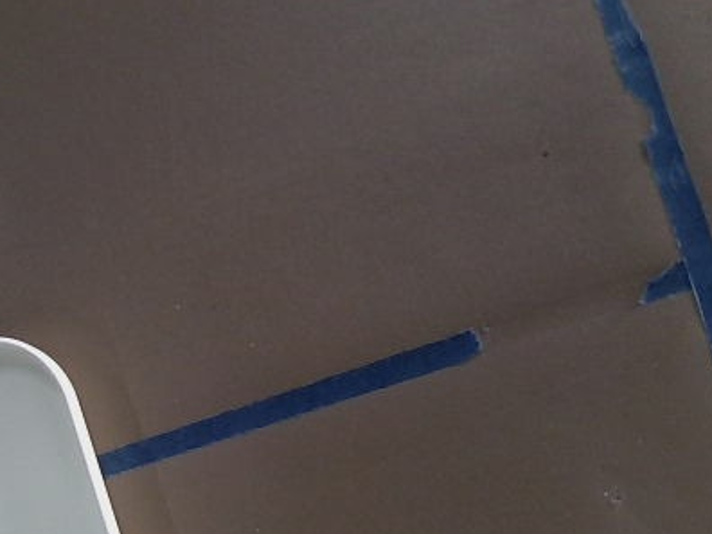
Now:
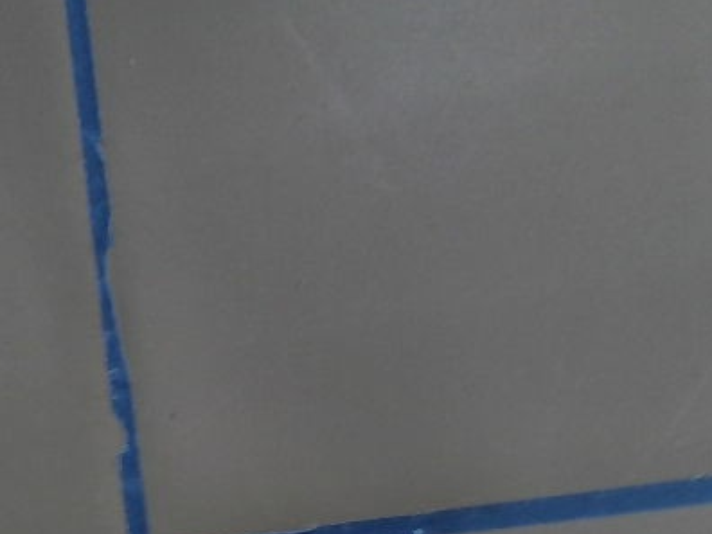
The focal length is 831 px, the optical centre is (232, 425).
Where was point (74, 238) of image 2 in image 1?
out of view
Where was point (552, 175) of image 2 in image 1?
out of view
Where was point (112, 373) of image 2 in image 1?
[617, 38]
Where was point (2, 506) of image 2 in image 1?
[486, 245]
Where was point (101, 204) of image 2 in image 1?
out of view
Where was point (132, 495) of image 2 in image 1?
[675, 186]
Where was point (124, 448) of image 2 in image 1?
[653, 130]
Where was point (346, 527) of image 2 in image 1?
out of view
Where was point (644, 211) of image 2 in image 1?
out of view
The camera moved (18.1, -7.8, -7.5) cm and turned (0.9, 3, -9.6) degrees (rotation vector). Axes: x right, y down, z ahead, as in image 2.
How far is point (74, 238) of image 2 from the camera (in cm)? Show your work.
In image 1: out of view, so can't triangulate
Estimated depth ≈ 35.8 cm
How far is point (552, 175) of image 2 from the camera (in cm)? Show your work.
In image 1: out of view, so can't triangulate
Estimated depth ≈ 31.4 cm
